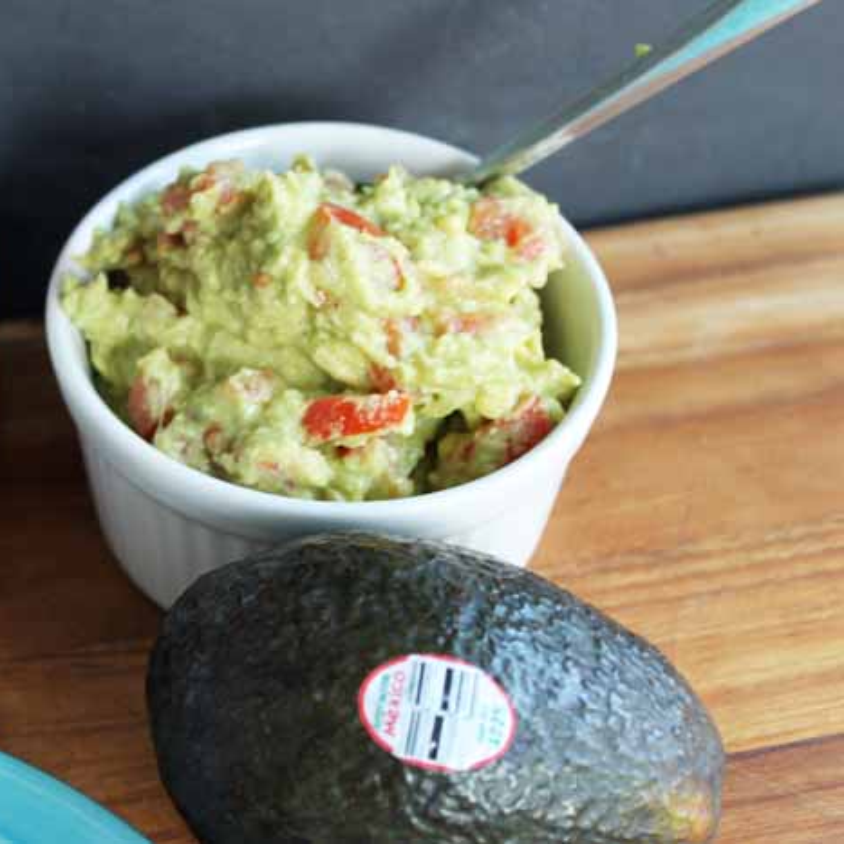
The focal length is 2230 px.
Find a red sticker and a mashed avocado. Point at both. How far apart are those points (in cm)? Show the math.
Red sticker: at (438, 712), depth: about 34.4 cm
Mashed avocado: at (328, 328), depth: about 38.4 cm
Offset across the image: about 6.3 cm
Depth offset = 38.4 - 34.4 = 4.0 cm
Straight-line distance = sqrt(offset across the image^2 + depth offset^2) = sqrt(6.3^2 + 4.0^2) = 7.5 cm
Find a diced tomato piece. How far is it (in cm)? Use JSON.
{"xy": [355, 414], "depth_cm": 38.0}
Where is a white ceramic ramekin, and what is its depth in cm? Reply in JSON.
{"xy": [246, 519], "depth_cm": 38.2}
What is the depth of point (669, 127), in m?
0.49
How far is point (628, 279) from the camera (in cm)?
48.9
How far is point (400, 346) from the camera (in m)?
0.38
